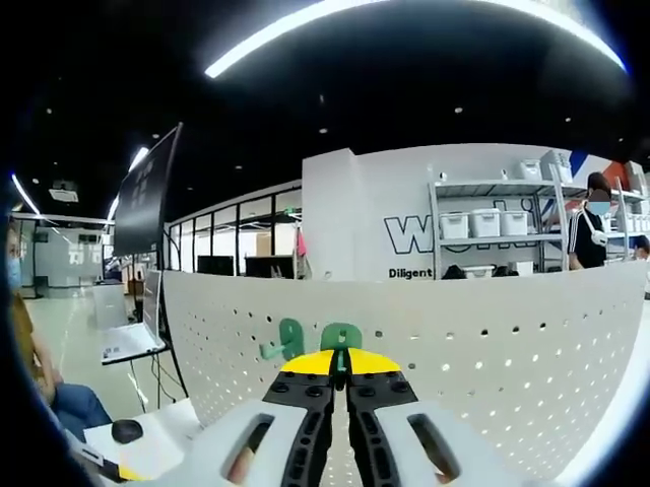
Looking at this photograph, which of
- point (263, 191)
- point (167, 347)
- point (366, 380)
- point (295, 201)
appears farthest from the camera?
point (263, 191)

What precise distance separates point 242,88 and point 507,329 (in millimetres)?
2536

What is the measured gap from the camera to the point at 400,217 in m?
2.53

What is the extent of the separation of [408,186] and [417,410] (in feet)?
8.95

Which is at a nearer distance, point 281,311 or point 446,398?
point 446,398

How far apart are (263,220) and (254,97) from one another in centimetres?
251.1

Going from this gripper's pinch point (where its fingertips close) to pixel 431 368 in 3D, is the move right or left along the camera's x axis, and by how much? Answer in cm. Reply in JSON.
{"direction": "right", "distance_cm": 5.7}

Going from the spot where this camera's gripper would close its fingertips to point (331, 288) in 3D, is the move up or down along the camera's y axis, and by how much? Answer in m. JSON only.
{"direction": "up", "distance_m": 0.026}

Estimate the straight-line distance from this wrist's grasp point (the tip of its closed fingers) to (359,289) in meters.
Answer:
0.04

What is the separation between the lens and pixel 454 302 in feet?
0.41

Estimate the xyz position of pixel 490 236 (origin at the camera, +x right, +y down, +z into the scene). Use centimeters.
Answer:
(142.0, -11.9, 163.2)

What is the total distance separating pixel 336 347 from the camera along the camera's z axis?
11.6cm

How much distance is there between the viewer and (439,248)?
72.88 inches

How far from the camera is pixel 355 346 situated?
0.12 meters

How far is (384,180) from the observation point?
2623 mm

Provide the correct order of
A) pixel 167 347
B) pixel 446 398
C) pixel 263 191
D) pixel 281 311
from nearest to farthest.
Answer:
1. pixel 446 398
2. pixel 281 311
3. pixel 167 347
4. pixel 263 191

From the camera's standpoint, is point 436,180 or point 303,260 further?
point 303,260

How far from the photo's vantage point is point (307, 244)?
9.336 ft

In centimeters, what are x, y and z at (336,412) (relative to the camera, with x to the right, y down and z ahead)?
(0.0, 15.1, 15.8)

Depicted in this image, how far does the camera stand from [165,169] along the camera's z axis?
0.40 meters

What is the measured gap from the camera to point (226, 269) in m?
2.70

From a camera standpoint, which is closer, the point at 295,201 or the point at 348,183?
the point at 348,183

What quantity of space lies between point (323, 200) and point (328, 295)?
2728 mm

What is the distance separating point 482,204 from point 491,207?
4.62 inches

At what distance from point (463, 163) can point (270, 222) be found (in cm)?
336.3

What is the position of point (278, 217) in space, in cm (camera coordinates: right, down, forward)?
(-108.1, -59.4, 385.6)

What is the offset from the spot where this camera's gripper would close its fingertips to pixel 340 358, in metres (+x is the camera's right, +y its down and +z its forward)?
(-0.009, 0.005, -0.019)
